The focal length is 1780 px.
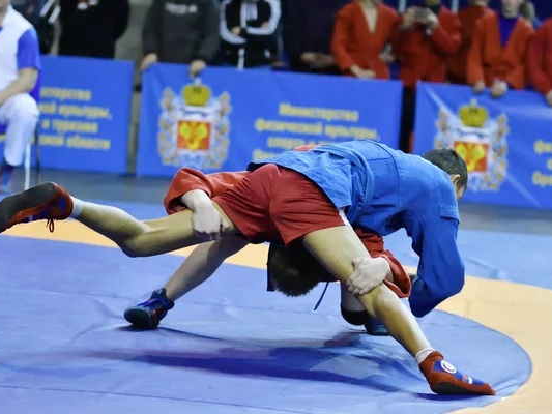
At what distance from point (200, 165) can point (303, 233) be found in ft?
33.5

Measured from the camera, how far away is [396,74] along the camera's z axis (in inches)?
778

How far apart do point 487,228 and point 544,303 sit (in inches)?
179

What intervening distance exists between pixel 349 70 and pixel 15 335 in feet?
34.4

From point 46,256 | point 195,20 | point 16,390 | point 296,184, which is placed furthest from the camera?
point 195,20

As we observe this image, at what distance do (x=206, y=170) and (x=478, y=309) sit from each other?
807 centimetres

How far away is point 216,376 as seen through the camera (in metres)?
6.48

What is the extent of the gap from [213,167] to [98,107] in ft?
4.15

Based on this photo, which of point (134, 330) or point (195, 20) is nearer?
point (134, 330)

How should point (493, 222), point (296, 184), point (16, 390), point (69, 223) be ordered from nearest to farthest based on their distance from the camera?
point (16, 390) < point (296, 184) < point (69, 223) < point (493, 222)

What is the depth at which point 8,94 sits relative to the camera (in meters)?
13.9

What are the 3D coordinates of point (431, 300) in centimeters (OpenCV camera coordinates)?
(61, 37, 703)

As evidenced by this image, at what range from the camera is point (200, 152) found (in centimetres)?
1692

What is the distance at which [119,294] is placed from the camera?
8.62 meters

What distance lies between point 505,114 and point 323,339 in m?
9.04

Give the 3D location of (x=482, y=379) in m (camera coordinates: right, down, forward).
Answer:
(0.79, 0.66, 6.86)

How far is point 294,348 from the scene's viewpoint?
740 cm

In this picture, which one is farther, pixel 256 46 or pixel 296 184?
pixel 256 46

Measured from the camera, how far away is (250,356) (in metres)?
7.06

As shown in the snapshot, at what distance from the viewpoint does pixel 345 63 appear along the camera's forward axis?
17.1 m

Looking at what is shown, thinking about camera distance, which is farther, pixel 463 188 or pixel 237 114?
pixel 237 114

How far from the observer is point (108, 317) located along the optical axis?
25.7 ft

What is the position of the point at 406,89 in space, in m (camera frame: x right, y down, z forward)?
(1.29, -1.16, 17.61)
